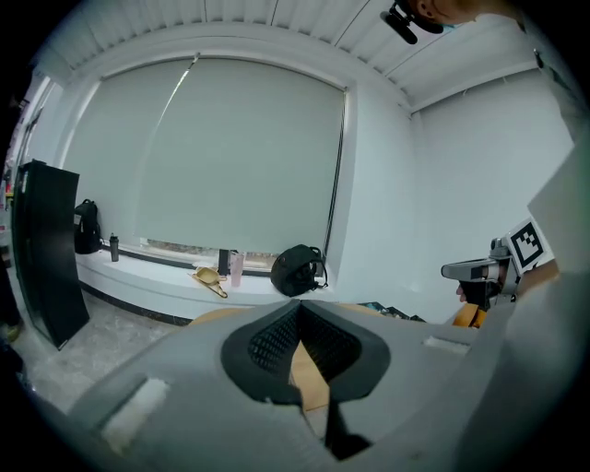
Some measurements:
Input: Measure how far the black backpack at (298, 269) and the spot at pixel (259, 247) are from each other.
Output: Around 391mm.
